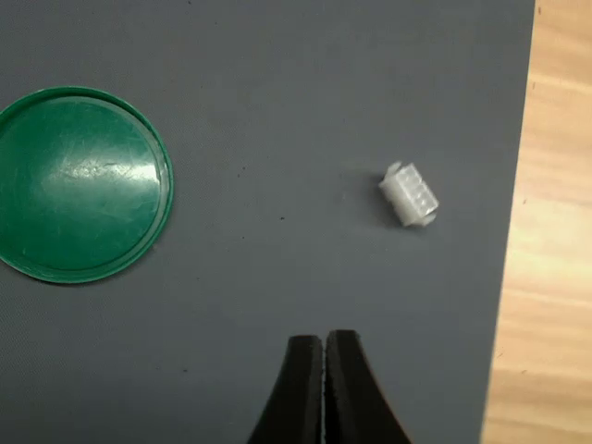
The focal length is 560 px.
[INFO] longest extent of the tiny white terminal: 32 millimetres
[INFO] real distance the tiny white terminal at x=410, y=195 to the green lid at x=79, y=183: 148 millimetres
